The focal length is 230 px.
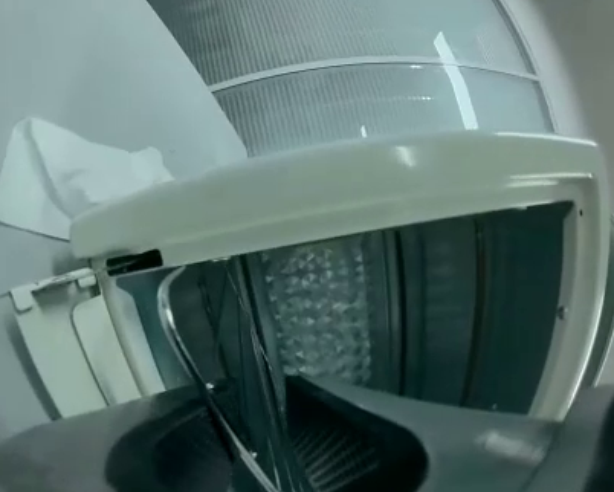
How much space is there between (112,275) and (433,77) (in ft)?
4.035

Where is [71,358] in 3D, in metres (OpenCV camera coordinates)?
(-0.076, 0.038, 0.046)

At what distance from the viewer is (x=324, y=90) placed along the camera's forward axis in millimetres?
813

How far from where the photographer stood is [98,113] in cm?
9.8

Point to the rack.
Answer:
[248, 370]

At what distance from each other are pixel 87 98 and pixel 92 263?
116 millimetres

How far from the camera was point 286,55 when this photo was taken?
78.6cm

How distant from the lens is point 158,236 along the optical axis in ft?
0.207

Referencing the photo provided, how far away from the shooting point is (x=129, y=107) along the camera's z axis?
13.2cm

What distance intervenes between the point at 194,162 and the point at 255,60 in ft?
2.723

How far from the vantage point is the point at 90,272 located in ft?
0.198

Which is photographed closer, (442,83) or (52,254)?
(52,254)

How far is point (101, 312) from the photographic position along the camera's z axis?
6.2cm

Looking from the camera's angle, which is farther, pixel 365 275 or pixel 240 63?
pixel 240 63

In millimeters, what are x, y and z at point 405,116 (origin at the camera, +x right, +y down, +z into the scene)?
(401, -503, 845)

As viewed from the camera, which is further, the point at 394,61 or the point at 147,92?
the point at 394,61

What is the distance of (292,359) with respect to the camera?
32.6cm

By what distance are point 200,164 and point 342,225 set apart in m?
0.283
